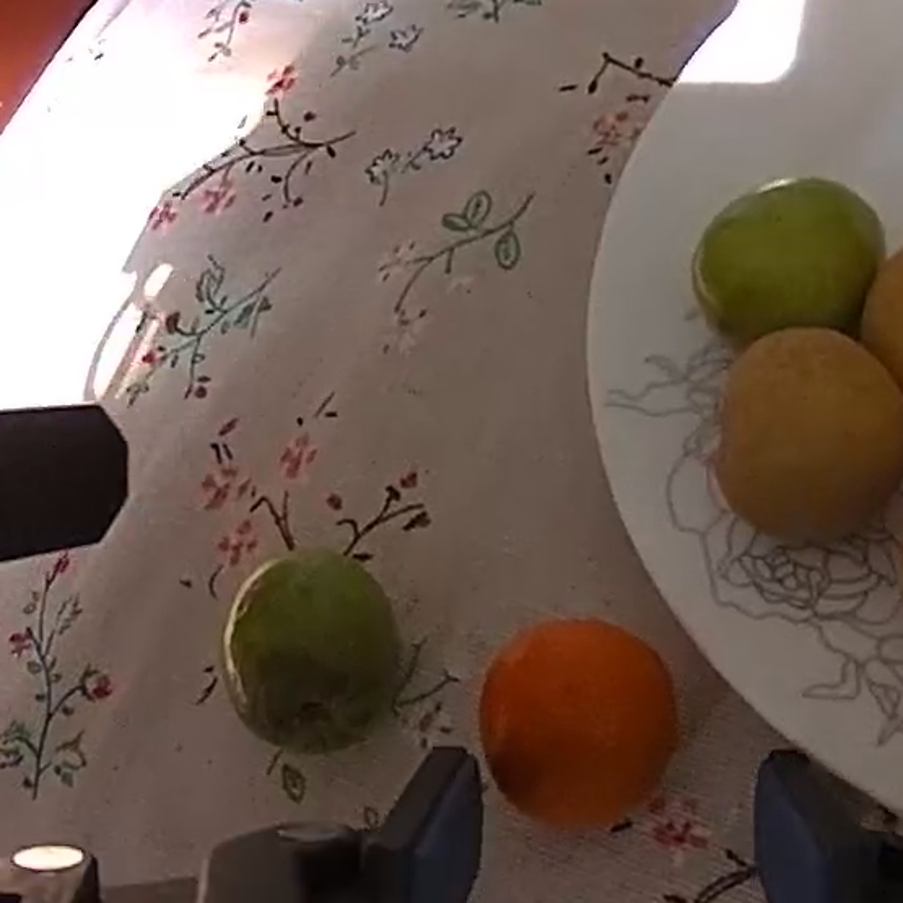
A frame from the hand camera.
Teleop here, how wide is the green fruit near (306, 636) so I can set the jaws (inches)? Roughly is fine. 1 inch
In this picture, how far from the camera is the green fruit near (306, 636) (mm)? 182 millimeters
